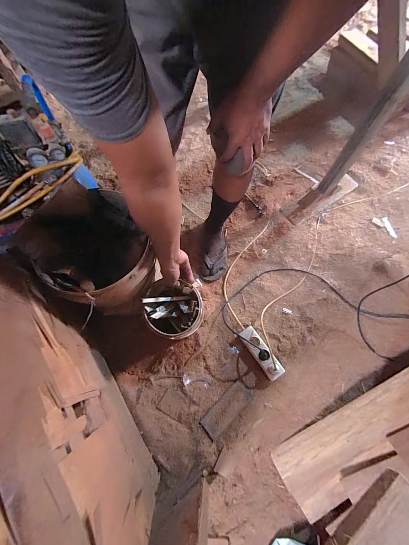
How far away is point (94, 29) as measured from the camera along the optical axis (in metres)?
0.183

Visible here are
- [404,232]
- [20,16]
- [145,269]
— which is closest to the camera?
[20,16]

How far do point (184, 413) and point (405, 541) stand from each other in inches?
26.82

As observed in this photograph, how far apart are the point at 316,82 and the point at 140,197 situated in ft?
5.214

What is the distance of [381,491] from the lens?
0.478 feet

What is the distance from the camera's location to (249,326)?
84.5 centimetres

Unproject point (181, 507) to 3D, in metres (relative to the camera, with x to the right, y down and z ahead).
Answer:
(-0.063, 0.631, 0.618)

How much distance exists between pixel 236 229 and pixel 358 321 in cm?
58.5

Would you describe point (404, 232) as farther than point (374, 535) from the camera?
Yes

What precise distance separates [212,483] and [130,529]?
0.381 m

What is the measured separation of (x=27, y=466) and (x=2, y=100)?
58.19 inches

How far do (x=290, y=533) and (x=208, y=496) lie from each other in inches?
10.70

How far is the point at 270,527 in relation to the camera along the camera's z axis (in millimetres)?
667

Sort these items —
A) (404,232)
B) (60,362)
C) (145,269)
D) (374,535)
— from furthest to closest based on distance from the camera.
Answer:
(404,232), (145,269), (60,362), (374,535)

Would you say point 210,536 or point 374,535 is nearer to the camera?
point 374,535

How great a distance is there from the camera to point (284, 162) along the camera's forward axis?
1.150 meters

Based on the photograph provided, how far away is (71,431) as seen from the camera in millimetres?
341

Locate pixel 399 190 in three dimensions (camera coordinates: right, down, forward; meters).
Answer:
(0.916, -0.385, 1.084)

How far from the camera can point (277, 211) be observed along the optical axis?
40.63 inches

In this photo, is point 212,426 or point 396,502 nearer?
point 396,502

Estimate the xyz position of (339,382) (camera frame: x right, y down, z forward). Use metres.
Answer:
(0.466, 0.379, 0.794)

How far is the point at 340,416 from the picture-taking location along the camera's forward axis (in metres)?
0.707

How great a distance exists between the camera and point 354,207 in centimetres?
106.3
